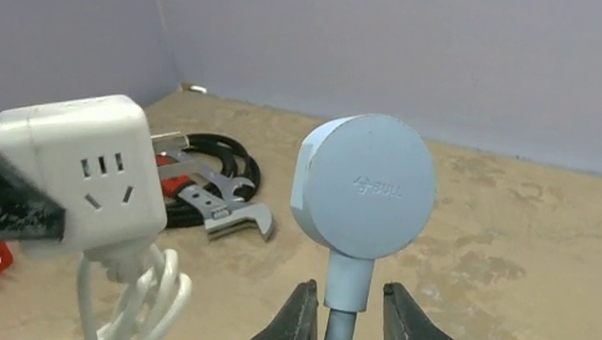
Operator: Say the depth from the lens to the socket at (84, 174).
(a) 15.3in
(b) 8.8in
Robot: b
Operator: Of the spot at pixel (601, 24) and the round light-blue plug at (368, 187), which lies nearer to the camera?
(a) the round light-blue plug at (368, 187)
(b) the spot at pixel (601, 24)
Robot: a
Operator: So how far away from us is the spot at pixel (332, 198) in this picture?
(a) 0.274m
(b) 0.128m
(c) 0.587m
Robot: b
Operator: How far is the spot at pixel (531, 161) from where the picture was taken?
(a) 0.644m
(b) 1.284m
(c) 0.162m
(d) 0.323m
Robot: a
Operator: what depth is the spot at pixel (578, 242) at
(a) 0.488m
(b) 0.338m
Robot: a
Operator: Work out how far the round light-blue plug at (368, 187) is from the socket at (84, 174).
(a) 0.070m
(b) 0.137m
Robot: b
